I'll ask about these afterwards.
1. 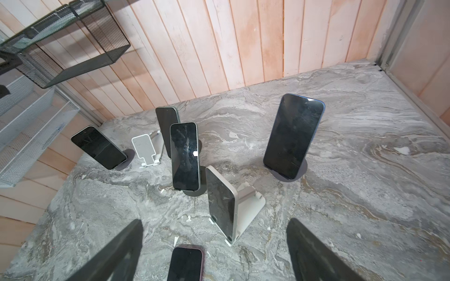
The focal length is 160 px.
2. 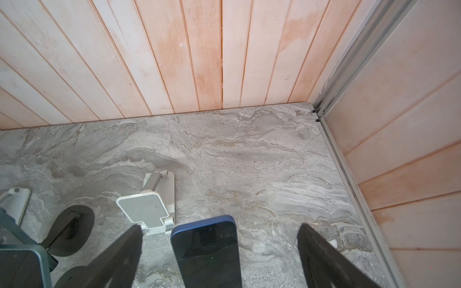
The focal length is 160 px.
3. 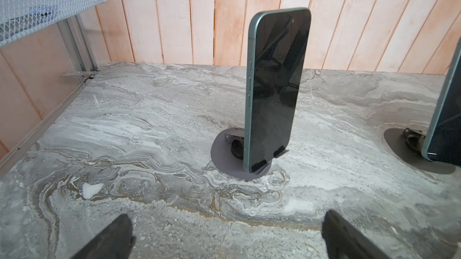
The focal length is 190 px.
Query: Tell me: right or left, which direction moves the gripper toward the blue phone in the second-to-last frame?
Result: left
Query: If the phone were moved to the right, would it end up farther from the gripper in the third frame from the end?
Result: yes
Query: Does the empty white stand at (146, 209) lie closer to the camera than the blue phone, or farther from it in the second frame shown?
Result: farther
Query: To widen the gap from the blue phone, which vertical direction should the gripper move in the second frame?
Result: up
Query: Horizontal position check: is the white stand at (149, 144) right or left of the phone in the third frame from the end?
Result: left
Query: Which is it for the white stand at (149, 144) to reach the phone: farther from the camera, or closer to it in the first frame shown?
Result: closer
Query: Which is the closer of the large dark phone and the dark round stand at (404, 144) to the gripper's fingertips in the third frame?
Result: large dark phone
